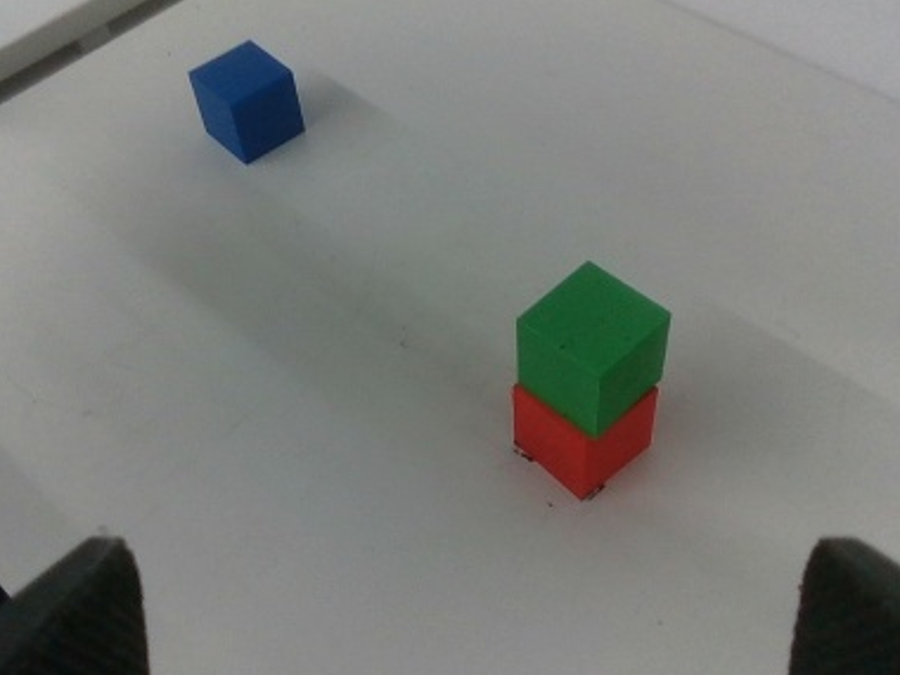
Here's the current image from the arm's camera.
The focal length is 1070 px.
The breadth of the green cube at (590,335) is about 65 mm.
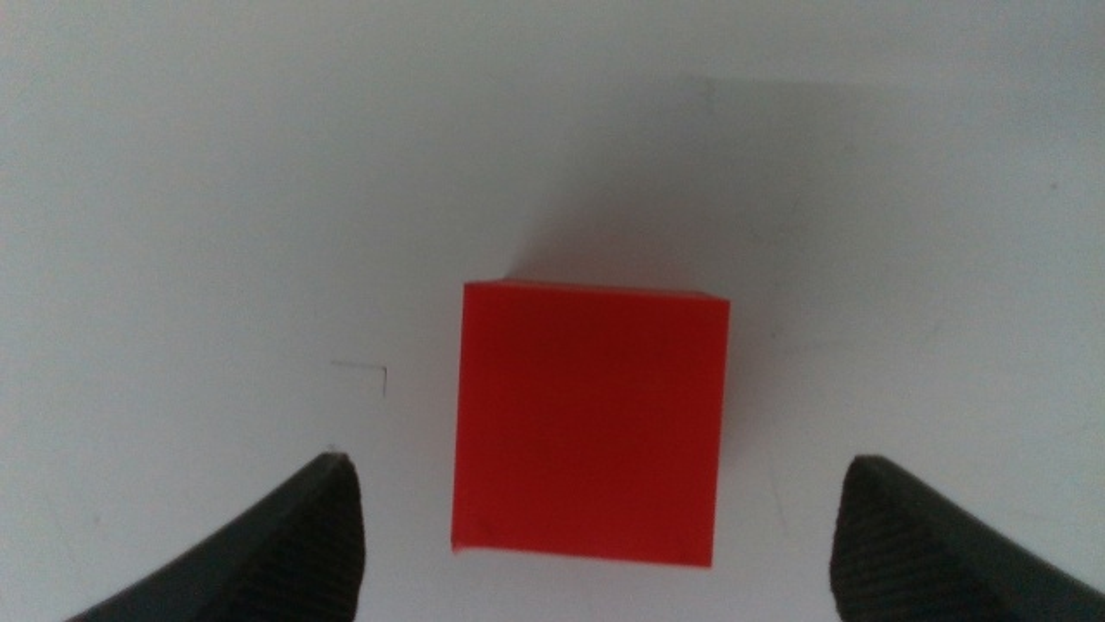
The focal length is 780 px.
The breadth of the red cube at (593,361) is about 48 mm.
